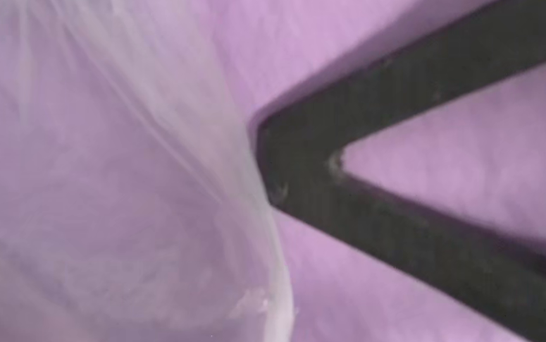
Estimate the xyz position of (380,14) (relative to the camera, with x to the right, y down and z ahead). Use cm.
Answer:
(1.9, -2.6, 8.6)

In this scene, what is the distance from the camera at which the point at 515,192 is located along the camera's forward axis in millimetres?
74

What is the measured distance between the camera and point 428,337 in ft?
0.297

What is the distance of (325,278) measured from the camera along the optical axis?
9.6 centimetres

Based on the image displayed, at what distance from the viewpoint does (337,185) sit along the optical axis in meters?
0.078

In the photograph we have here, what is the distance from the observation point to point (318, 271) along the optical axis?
3.80 inches

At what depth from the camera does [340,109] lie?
7.5 centimetres

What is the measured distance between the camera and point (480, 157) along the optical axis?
0.250ft

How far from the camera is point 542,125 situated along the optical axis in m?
0.072

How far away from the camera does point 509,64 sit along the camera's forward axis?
0.064 metres

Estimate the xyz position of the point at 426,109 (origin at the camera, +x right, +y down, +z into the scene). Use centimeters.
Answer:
(2.2, -0.8, 7.0)

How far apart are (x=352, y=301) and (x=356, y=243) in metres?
0.022

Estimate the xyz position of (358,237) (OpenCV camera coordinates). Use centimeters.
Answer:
(1.3, 1.0, 7.8)

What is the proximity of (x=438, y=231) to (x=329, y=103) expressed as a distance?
2.4 centimetres
